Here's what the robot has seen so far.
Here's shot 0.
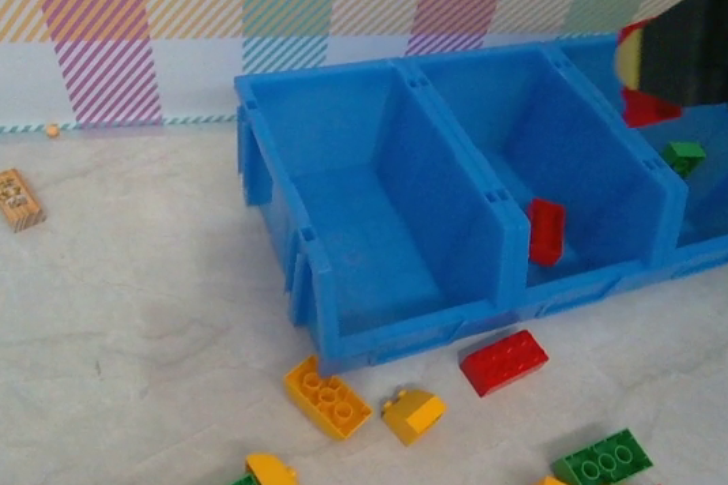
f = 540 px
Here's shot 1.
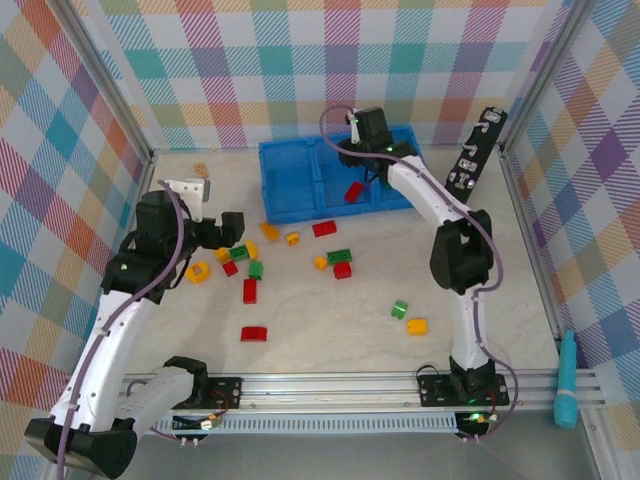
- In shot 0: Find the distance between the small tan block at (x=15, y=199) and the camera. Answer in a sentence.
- I'd say 46.3cm.
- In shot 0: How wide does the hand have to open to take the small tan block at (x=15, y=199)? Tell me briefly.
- About 2.9cm across.
